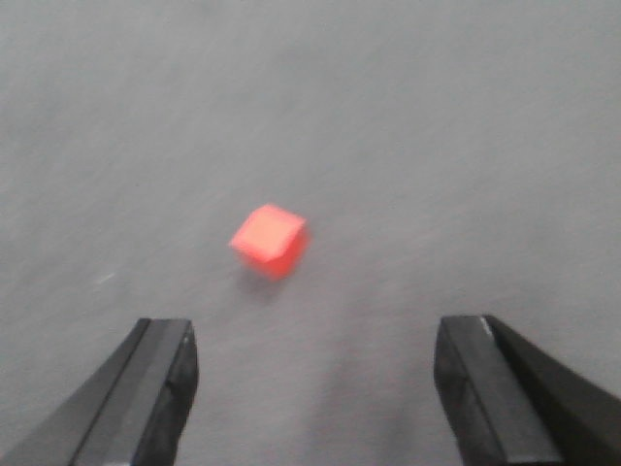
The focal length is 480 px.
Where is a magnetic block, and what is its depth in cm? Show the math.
Position in the image: (270, 242)
Edges: (243, 224), (300, 256)
Size in the image = √((300 − 243)² + (256 − 224)²) = 65 px
Physical size ≈ 5.0 cm
Depth = focal length × physical size / size in the image = 480 × 5.0 / 65 = 36.9 cm
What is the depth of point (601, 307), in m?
0.328
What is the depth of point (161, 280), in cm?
37.2
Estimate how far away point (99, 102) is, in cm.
48.0
